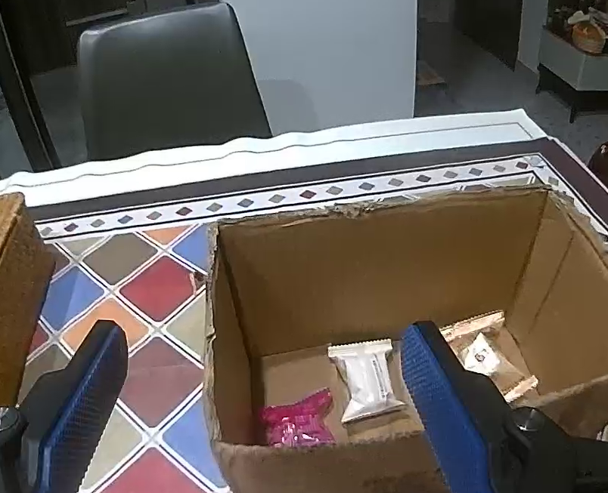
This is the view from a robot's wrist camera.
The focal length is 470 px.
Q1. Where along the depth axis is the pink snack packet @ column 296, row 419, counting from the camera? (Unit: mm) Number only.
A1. 309

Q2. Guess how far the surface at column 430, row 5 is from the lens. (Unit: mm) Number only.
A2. 3140

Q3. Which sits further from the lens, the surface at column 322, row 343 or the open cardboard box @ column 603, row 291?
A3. surface at column 322, row 343

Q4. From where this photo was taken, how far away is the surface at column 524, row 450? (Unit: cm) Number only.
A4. 7.3

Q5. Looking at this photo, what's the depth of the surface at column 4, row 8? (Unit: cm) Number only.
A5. 115.4

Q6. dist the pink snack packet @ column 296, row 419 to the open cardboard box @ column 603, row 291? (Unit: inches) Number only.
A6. 8.6

